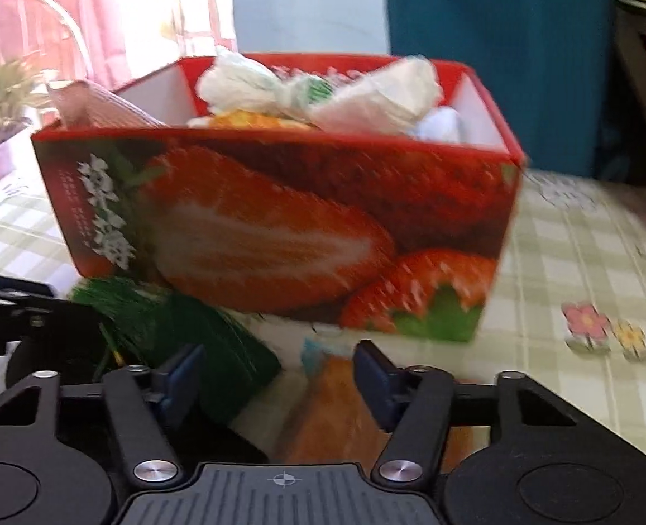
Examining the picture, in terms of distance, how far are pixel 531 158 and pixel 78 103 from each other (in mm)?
504

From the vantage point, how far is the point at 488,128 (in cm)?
23.4

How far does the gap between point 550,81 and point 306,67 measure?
0.287 m

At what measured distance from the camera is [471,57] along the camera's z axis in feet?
1.402

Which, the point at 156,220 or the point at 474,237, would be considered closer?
the point at 474,237

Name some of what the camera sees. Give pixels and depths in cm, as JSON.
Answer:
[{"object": "box", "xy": [276, 224], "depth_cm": 22.5}, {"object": "teal curtain", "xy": [493, 0], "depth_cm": 36.8}, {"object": "blurred orange-brown packet", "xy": [331, 396], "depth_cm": 18.1}]

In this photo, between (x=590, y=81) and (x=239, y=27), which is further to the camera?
(x=239, y=27)

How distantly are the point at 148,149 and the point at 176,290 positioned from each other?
0.108 meters

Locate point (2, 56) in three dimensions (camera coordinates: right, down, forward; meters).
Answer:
(-0.464, -0.307, 0.422)

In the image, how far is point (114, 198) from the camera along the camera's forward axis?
0.787ft

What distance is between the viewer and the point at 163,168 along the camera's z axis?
0.218 m

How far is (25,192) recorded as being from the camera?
1.408ft

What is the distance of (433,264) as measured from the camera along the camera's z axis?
8.64 inches

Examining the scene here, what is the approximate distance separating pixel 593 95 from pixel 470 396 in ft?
1.556

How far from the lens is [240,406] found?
21.2cm

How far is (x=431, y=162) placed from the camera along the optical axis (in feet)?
0.605

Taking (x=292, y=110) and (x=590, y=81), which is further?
(x=590, y=81)

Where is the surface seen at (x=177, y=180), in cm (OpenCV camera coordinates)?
(-8.1, -4.6, 22.1)
